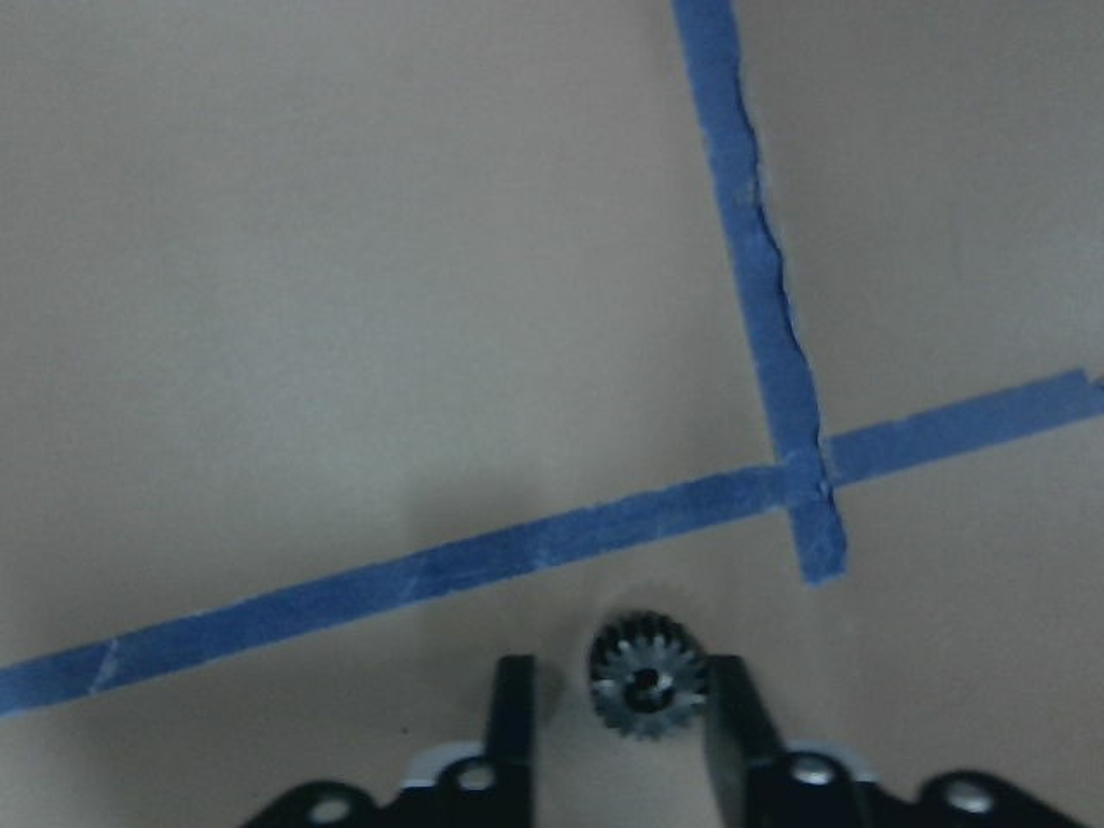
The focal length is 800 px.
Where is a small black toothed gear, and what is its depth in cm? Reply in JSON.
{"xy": [646, 663], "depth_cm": 15.3}
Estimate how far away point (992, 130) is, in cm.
14.2
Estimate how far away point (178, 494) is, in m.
0.150
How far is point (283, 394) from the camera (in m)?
0.147
